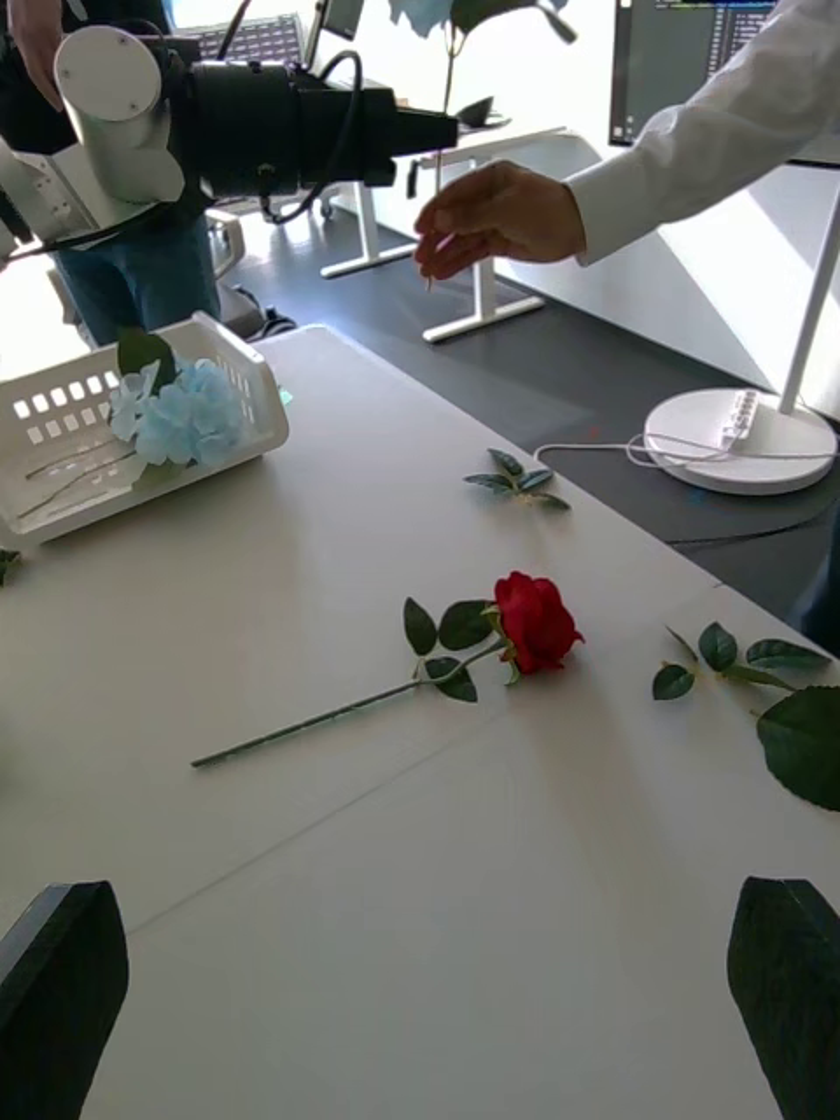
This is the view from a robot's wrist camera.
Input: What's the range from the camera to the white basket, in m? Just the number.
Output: 0.976
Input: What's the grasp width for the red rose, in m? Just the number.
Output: 0.054
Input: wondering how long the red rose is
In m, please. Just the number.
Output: 0.090
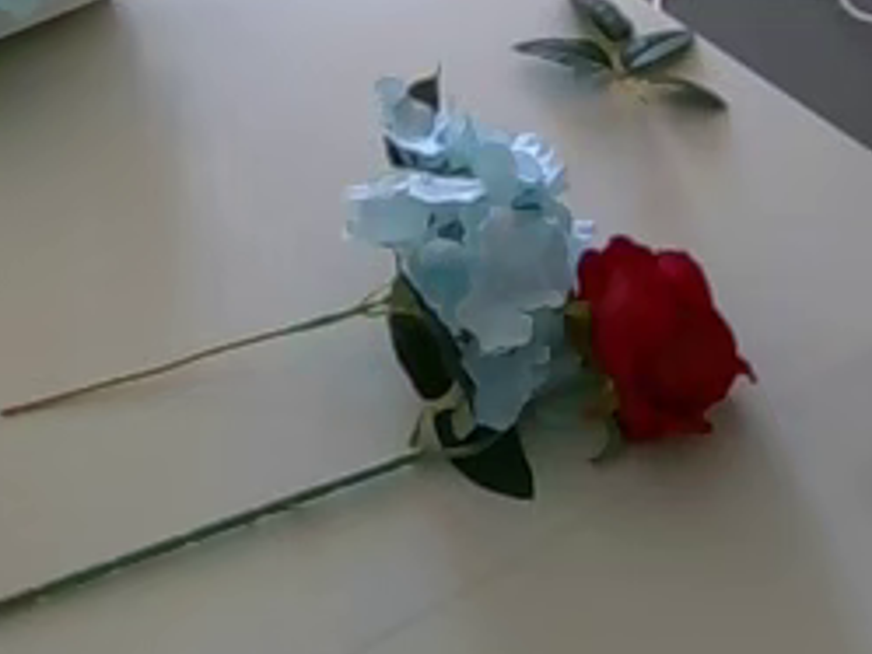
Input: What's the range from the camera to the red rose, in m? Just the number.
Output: 0.568
